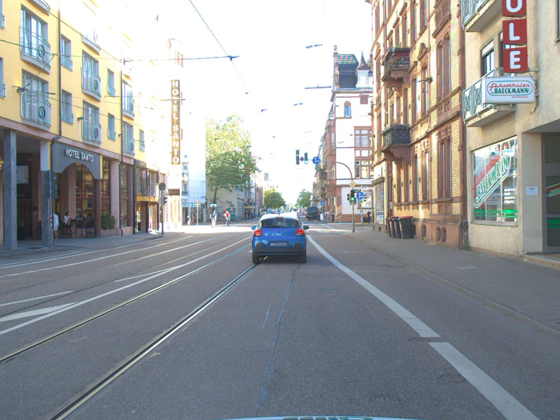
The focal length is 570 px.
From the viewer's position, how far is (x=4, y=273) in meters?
16.9

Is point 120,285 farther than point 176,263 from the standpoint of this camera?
No

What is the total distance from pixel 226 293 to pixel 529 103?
895 centimetres

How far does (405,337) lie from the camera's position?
7031mm

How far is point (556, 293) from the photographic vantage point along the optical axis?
951 cm

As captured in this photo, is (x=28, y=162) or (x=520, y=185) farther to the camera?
(x=28, y=162)

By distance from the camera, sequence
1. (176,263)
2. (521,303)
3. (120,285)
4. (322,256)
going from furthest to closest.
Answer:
(322,256) → (176,263) → (120,285) → (521,303)

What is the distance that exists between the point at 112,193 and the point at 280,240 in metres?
24.5

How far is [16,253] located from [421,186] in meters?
18.3

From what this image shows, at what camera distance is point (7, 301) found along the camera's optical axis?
1098 centimetres

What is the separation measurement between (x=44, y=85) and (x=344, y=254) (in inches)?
668

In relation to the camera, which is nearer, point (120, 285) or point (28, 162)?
point (120, 285)

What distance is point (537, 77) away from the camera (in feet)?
44.5

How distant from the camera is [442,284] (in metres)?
12.4

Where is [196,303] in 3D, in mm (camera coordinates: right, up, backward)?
(-1461, -1554, -9927)

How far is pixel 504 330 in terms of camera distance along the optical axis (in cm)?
744

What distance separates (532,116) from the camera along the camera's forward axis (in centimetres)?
1394

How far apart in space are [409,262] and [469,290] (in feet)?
19.5

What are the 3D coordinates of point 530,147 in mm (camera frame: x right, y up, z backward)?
(6527, 1543, -14524)

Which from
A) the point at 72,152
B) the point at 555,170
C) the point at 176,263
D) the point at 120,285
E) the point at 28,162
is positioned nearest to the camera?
the point at 120,285

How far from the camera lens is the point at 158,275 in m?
14.4

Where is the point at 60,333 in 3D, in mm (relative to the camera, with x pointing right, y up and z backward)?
(-2972, -1591, -7772)

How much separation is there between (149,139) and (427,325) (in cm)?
4121
